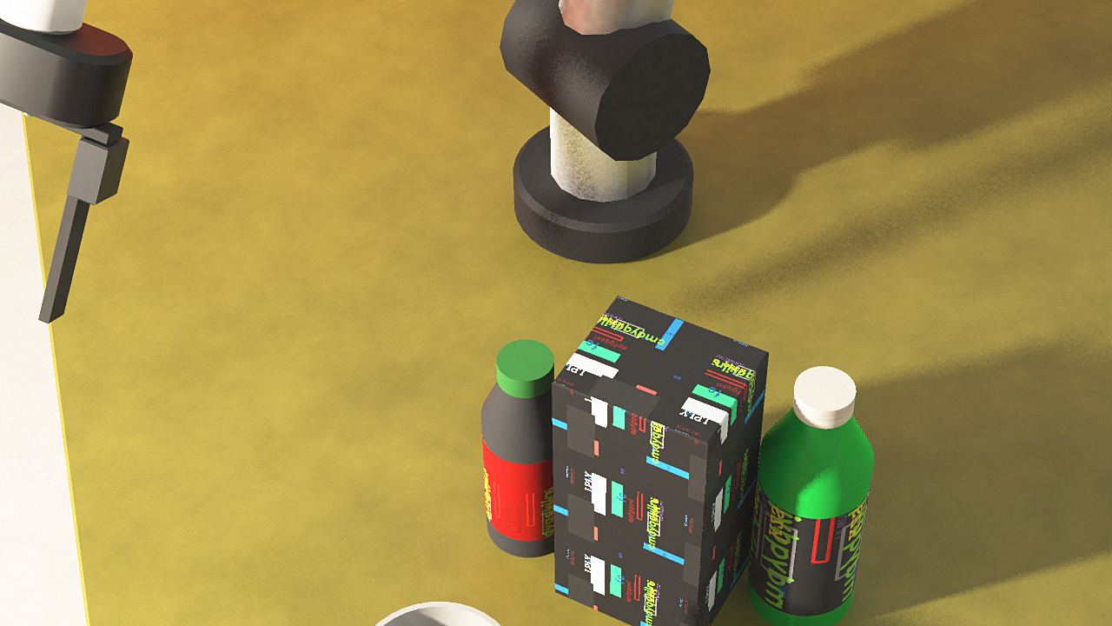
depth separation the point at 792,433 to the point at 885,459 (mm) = 168
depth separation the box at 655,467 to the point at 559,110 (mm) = 242
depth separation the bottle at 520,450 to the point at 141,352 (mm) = 179
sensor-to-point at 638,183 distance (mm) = 1266
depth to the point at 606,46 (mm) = 1174
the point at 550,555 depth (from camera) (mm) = 1110
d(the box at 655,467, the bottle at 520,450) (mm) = 98
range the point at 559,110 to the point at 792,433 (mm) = 314
